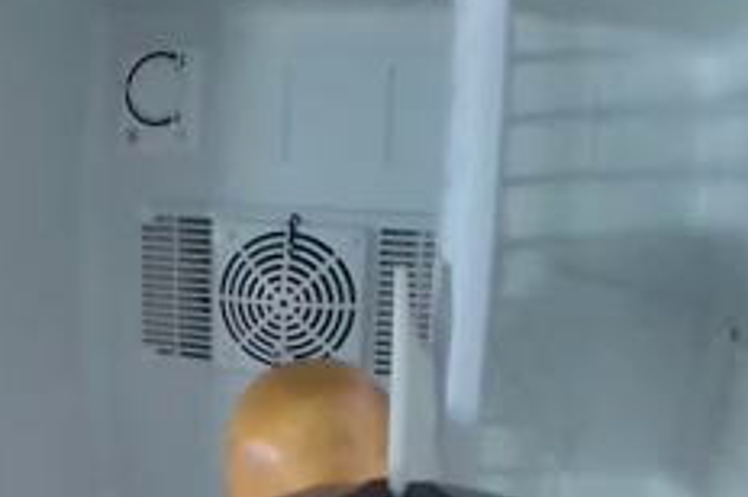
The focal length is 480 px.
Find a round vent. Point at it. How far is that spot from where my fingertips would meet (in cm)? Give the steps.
Where the fingertips would meet: at (375, 464), depth ≈ 10.7 cm
Round vent: at (288, 292), depth ≈ 27.6 cm
Forward = object depth - fingertip depth = 27.6 - 10.7 = 16.9 cm
Right of the fingertips ≈ -6.1 cm
Down from the fingertips ≈ -2.0 cm
Straight-line distance = √(forward² + right² + down²) = √(16.9² + (-6.1)² + (-2.0)²) = 18.1 cm
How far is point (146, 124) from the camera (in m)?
0.27
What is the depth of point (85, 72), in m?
0.24
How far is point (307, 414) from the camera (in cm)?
13.7
